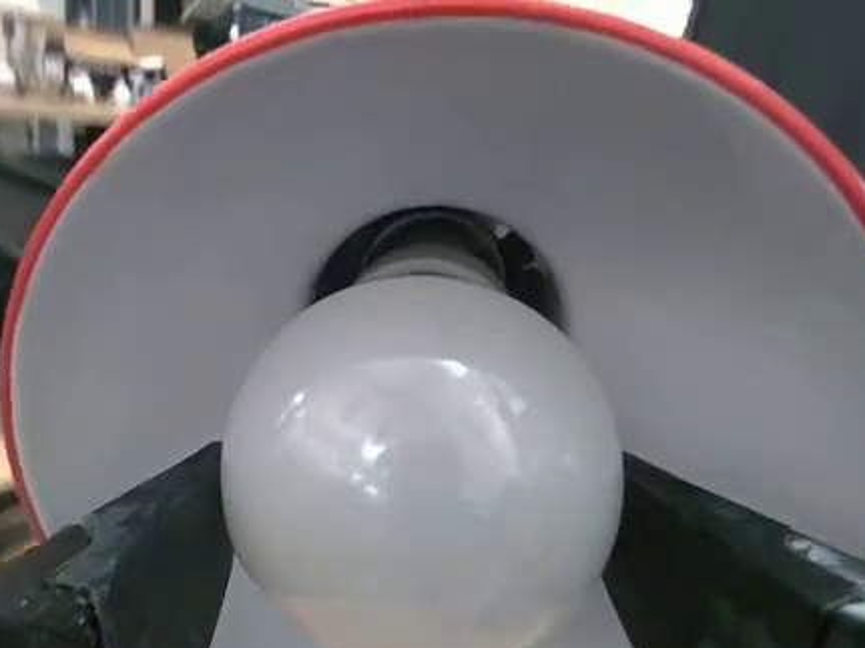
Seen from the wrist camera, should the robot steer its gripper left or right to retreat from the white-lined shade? left
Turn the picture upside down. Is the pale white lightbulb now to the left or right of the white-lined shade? right
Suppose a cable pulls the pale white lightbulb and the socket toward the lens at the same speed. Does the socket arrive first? no
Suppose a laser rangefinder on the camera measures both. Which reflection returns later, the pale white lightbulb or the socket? the socket
